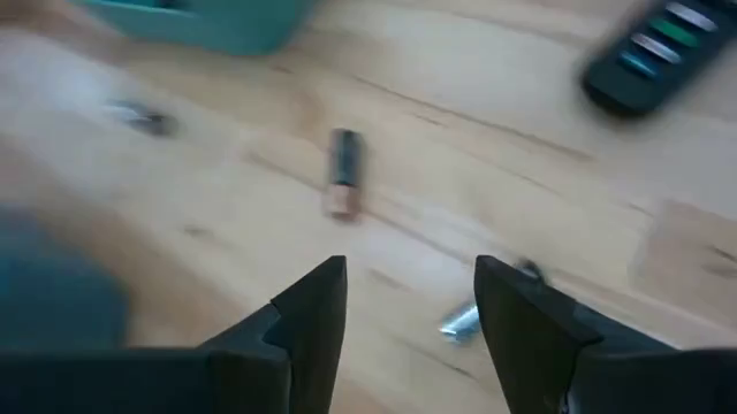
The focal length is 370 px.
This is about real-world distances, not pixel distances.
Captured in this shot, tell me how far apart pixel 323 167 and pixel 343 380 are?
0.114 meters

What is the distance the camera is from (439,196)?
192 mm

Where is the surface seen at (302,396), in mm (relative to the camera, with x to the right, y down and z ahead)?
(-12, 33, 65)

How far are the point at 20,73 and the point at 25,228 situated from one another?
167mm

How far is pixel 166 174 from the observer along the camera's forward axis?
249mm

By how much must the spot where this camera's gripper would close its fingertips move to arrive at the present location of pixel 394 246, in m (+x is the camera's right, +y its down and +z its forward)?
(0.001, 0.001, 0.082)

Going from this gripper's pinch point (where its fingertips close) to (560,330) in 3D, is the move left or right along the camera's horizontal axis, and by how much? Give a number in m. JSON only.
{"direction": "right", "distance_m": 0.022}

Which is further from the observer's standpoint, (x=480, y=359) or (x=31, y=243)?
(x=31, y=243)

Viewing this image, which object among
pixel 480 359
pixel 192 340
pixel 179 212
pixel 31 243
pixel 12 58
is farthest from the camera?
pixel 12 58

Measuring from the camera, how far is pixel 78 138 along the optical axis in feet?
0.939

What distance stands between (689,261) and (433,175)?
0.378 ft

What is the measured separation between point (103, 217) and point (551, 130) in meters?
0.286

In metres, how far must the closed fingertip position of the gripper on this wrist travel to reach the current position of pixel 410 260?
0.078

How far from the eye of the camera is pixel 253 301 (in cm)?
20.3

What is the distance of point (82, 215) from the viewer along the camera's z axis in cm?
26.0

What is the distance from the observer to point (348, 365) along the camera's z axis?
0.179m

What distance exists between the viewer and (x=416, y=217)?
0.631ft

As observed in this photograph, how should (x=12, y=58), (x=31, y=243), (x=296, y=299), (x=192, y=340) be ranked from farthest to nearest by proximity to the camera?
(x=12, y=58) → (x=31, y=243) → (x=192, y=340) → (x=296, y=299)

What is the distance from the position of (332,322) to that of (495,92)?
0.544 ft

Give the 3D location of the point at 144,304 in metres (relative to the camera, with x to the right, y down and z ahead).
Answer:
(-0.136, 0.057, 0.222)

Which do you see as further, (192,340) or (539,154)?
(192,340)

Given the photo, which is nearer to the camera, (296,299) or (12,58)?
(296,299)

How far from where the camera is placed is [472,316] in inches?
6.51

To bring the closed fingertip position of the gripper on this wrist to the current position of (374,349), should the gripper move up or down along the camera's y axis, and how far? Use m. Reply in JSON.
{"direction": "down", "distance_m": 0.048}

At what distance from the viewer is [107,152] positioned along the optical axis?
27.2 cm

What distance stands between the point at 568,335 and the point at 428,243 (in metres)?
0.124

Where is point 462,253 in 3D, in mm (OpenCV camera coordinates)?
(43, 21, 180)
